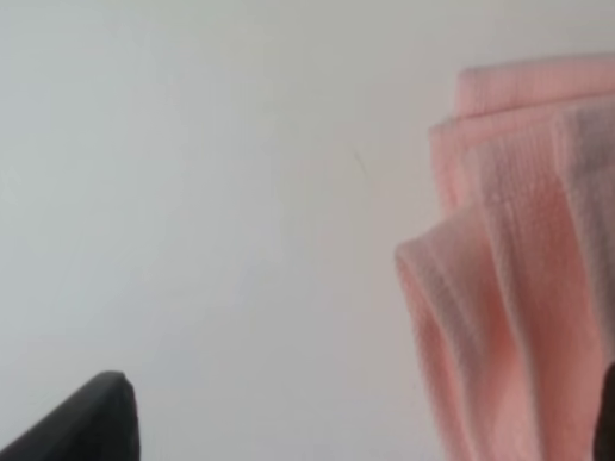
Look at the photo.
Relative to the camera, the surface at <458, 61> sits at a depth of 203 mm.
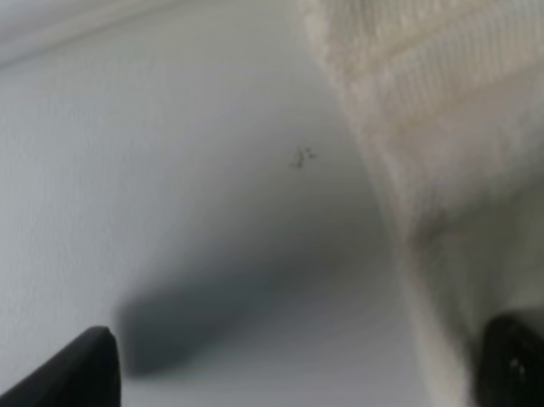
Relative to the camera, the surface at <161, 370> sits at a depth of 121 mm.
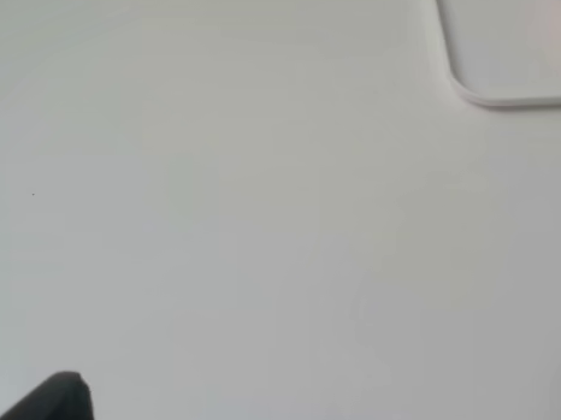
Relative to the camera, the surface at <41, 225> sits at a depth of 476 mm.
